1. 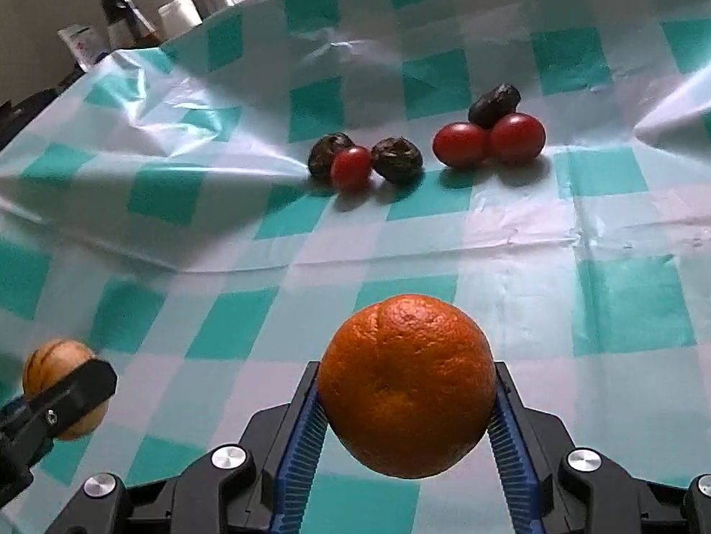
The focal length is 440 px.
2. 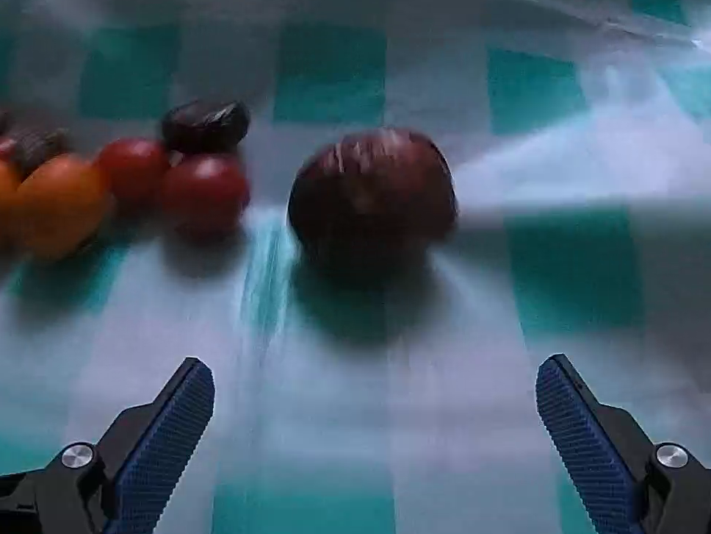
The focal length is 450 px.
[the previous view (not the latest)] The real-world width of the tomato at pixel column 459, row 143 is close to 40 mm.
